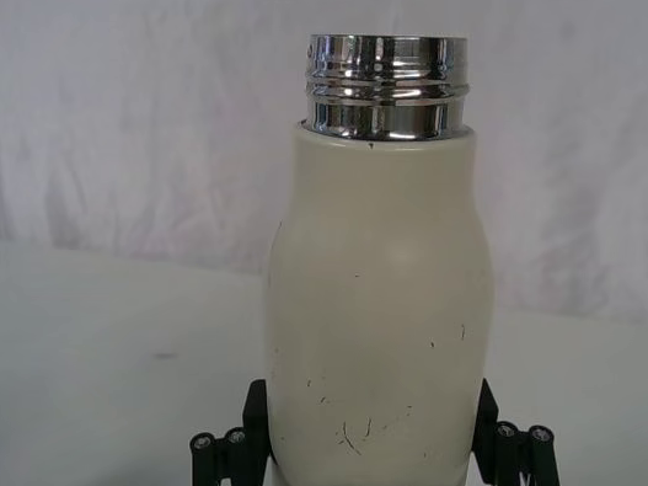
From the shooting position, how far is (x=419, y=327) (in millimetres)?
120

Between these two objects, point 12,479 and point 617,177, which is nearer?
point 12,479

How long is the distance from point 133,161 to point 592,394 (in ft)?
1.787

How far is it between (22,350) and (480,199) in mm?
444

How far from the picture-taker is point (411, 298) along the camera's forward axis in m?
0.118

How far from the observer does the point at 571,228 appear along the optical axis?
0.487 m

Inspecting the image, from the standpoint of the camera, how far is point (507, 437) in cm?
14.7

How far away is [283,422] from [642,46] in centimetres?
46.9

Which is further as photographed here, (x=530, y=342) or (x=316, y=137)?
(x=530, y=342)

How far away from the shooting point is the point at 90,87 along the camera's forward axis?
0.586m

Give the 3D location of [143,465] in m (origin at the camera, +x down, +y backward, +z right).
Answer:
(0.132, -0.294, -0.107)

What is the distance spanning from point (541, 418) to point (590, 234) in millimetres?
242

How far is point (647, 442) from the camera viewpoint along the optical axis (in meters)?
0.302

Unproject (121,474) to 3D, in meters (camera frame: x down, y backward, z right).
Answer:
(0.135, -0.288, -0.118)

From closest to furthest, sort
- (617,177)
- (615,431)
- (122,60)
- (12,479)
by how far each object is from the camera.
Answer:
1. (12,479)
2. (615,431)
3. (617,177)
4. (122,60)

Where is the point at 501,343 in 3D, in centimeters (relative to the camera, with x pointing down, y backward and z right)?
(8.8, -41.5, 15.5)

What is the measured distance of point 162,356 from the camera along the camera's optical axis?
402mm

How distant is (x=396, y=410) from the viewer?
0.422ft

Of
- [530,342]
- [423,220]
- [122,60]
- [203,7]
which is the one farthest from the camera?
[122,60]

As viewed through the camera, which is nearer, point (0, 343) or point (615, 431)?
point (615, 431)

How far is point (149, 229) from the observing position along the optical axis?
632mm

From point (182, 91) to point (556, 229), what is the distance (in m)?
0.436

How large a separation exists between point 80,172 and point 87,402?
37.8cm
